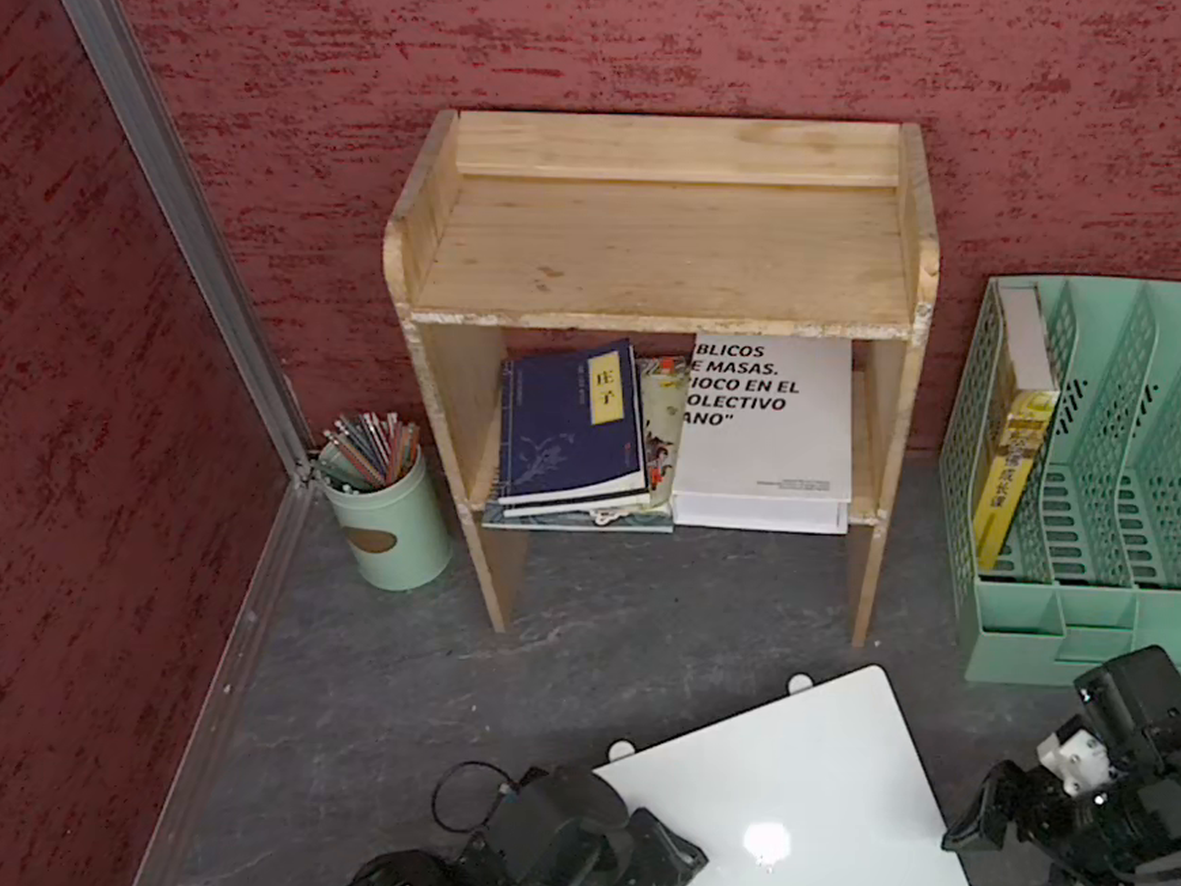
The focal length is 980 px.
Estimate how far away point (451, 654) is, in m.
1.046
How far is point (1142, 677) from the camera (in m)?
0.643
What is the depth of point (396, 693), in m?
1.016
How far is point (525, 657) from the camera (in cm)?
105.1
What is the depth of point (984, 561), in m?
1.095
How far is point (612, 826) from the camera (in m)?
0.587
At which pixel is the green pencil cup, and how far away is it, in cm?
(408, 549), 106.3 cm
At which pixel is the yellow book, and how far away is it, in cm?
(995, 530), 106.1 cm
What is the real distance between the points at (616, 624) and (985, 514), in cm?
41.3
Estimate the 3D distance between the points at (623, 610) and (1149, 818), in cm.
60.2
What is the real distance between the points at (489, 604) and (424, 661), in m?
0.100
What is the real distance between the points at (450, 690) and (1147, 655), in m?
0.677
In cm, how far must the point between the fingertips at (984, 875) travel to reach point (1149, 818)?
17.3
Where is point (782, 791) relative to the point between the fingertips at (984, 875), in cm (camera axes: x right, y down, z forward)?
-15.5, -4.8, 7.4
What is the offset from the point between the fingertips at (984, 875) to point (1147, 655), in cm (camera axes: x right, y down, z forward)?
7.5, -18.7, -12.4
